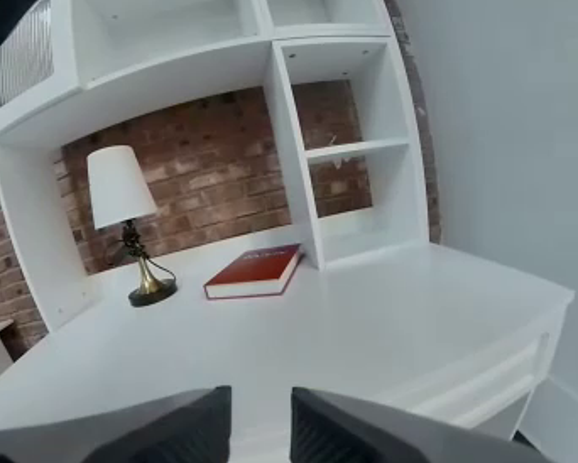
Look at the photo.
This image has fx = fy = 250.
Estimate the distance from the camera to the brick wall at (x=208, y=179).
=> 78.2 centimeters
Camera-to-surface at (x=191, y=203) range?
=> 78.1 centimeters
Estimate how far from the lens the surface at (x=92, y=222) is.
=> 71.7 centimeters
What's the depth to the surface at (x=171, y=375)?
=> 28.2 centimeters
